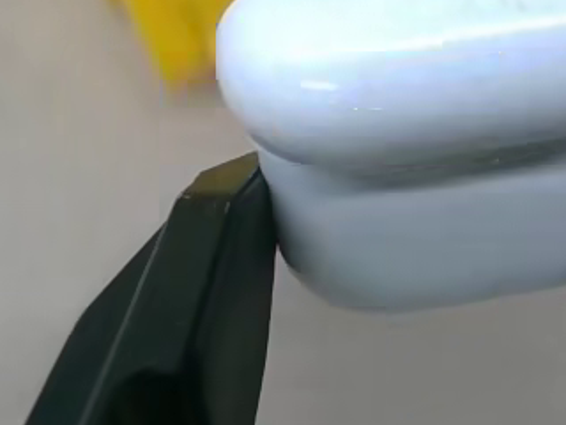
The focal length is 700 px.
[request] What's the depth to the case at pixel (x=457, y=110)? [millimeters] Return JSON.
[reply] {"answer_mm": 68}
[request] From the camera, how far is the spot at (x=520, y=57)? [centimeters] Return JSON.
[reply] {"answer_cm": 6.5}
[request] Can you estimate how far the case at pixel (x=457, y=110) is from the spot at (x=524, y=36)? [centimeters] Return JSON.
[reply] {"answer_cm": 1.0}
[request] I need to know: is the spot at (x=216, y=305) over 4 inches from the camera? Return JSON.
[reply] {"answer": false}
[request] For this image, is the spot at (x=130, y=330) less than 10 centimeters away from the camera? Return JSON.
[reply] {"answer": true}
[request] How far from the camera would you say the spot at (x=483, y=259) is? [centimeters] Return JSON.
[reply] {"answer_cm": 8.5}
